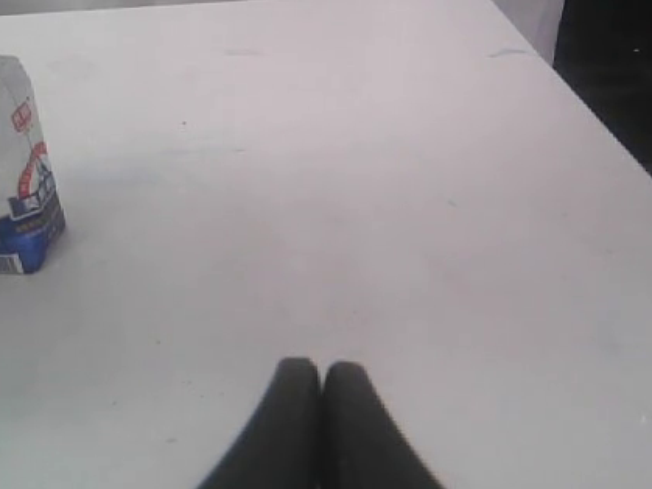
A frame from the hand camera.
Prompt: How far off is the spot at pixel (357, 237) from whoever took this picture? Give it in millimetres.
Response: 411 millimetres

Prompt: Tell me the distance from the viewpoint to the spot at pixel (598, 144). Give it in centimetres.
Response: 47 centimetres

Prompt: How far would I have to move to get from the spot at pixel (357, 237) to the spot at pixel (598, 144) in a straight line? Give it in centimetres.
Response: 17 centimetres

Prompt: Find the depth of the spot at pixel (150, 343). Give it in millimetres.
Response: 356 millimetres

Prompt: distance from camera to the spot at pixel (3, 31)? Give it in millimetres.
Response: 670 millimetres

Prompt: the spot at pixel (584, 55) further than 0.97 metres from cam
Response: yes

